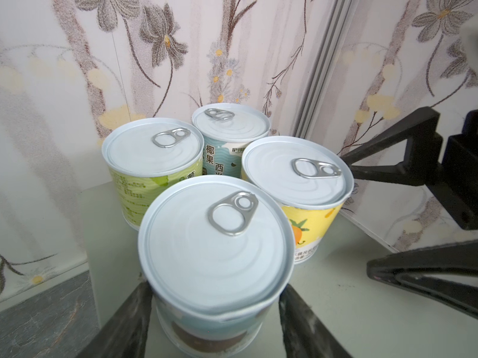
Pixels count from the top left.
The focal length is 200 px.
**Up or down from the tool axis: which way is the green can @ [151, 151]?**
Up.

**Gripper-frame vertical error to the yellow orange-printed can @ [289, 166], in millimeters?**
Up by 30 mm.

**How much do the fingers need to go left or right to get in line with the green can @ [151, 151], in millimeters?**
Left by 45 mm.

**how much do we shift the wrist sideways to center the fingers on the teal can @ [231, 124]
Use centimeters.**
Right by 1.8 cm.

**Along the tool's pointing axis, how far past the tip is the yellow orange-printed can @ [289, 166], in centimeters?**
7.0 cm.

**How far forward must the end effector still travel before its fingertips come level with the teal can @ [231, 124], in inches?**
4.9 in.

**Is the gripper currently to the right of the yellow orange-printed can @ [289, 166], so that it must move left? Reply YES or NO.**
NO.

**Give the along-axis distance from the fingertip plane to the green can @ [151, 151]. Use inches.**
3.2 in.

